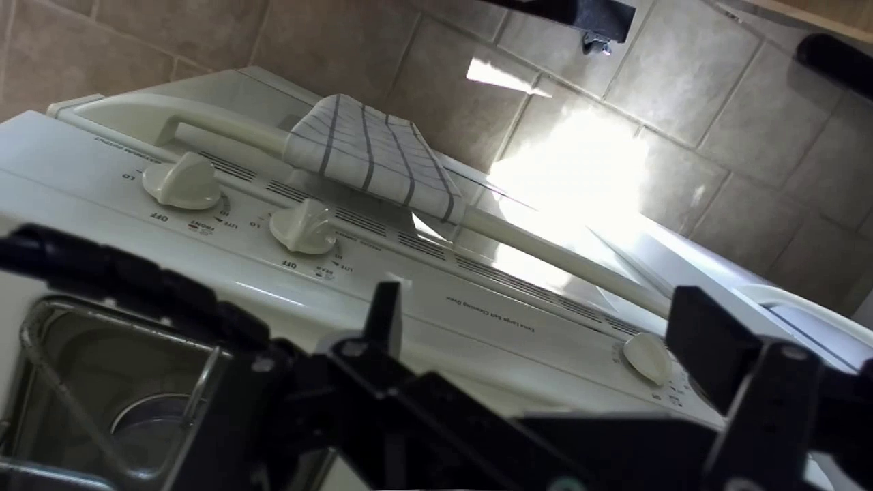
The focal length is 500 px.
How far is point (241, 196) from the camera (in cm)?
39.8
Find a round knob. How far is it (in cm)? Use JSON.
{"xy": [644, 350], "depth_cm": 47.0}
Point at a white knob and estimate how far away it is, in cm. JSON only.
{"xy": [180, 183], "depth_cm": 34.0}
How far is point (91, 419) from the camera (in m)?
0.34
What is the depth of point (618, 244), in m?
1.03
